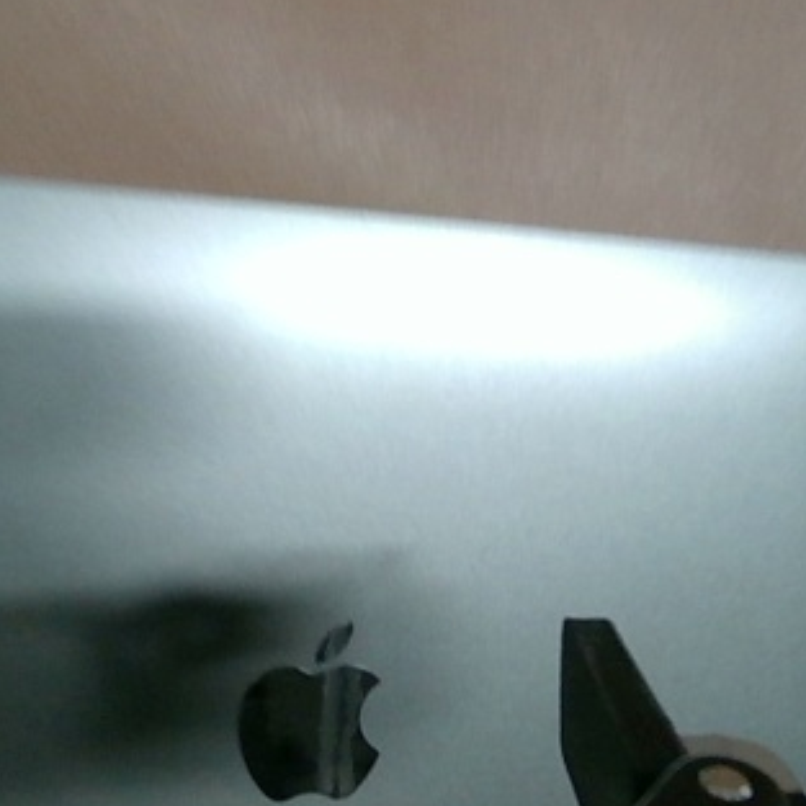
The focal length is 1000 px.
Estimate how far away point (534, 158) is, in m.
0.227
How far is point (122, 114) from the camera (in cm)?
20.8
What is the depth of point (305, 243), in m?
0.211
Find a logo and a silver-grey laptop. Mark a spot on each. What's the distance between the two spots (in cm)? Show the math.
Logo: pixel (307, 745), depth ≈ 21.0 cm
Silver-grey laptop: pixel (168, 444), depth ≈ 20.5 cm
Gap across the image ≈ 7.1 cm
Depth gap = 21.0 - 20.5 = 0.5 cm
Distance = sqrt(gap across the image^2 + depth gap^2) = sqrt(7.1^2 + 0.5^2) = 7.1 cm
